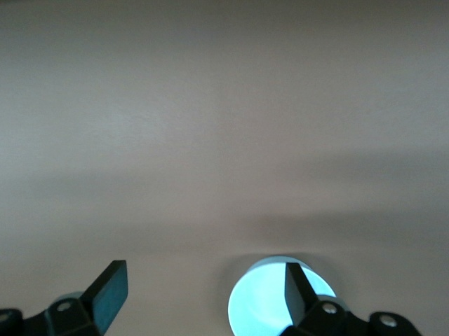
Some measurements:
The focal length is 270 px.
**Quick sanity check: is the blue bowl at (263, 304) closer than 0.3 meters to the end effector tips? (yes/no)**
yes

